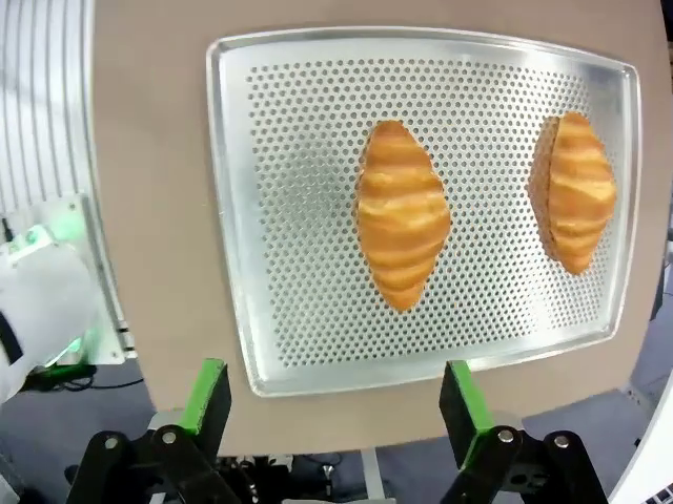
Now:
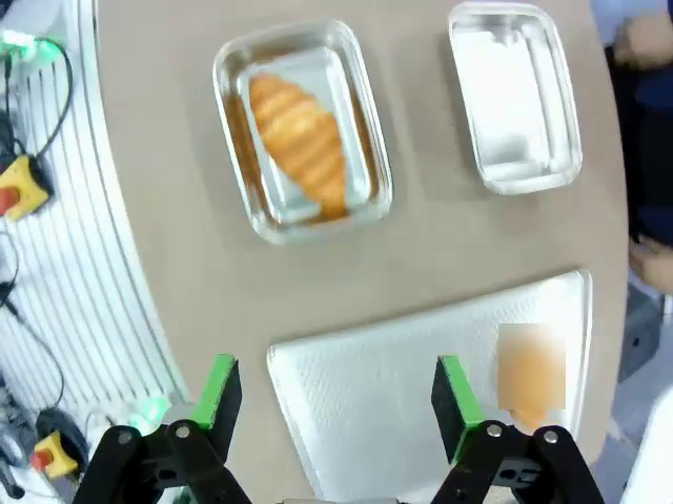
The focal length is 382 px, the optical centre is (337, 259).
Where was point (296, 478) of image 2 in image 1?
[215, 295]
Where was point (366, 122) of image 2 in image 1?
out of view
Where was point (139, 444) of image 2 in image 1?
on the gripper
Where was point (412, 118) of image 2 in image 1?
out of view
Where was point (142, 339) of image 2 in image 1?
[70, 117]
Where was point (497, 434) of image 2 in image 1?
on the gripper
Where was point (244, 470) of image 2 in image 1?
[141, 272]
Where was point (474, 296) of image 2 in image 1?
[505, 36]
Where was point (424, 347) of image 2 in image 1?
[436, 82]
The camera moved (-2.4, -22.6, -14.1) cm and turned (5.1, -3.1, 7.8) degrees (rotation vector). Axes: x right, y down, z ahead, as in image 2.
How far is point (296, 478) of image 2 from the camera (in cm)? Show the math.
Match in image 1: (215, 295)
Lens distortion: too large to triangulate
Depth ≈ 45.9 cm
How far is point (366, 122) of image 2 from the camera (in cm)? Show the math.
Match in image 1: out of view, so can't triangulate
Depth ≈ 33.5 cm
